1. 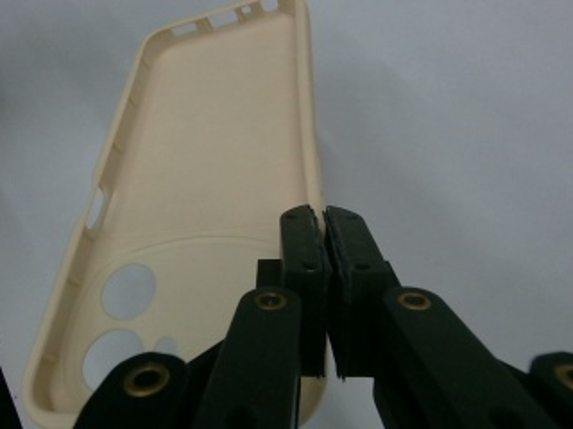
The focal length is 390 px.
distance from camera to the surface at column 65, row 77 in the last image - 26cm
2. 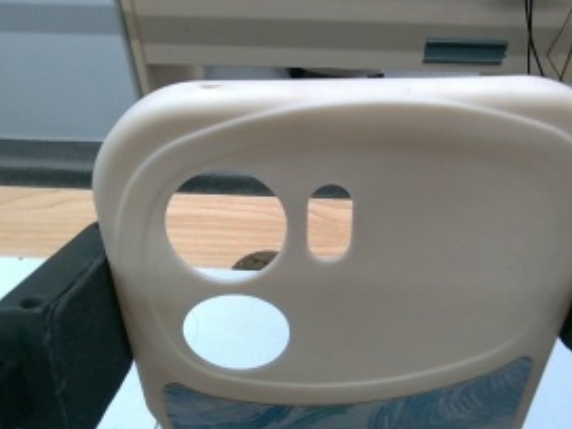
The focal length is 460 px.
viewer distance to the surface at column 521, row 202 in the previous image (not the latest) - 19cm
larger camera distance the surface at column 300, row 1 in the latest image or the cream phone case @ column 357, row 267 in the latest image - the surface at column 300, row 1 in the latest image
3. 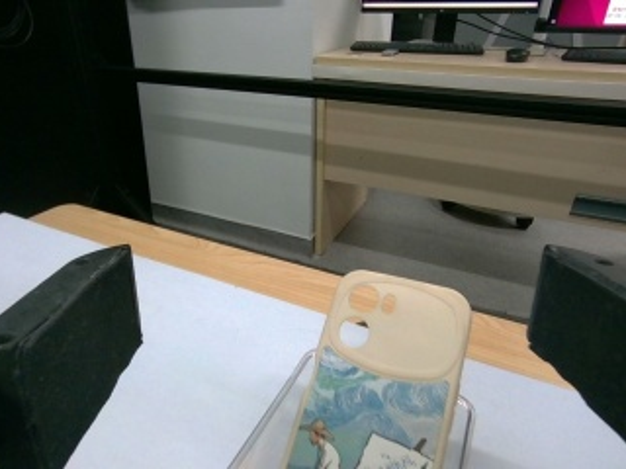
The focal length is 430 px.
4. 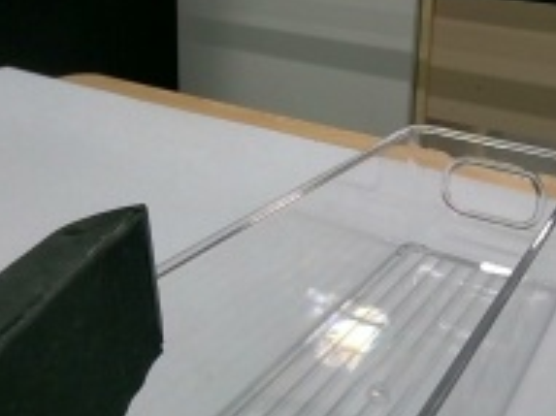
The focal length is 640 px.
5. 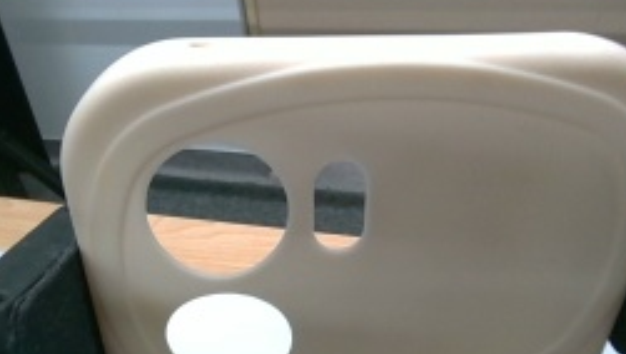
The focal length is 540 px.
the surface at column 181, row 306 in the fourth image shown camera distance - 22cm
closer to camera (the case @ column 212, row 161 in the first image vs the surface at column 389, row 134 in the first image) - the case @ column 212, row 161 in the first image
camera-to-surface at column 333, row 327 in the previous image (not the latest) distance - 29cm
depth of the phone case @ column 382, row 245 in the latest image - 7cm
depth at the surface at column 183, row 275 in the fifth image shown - 7cm
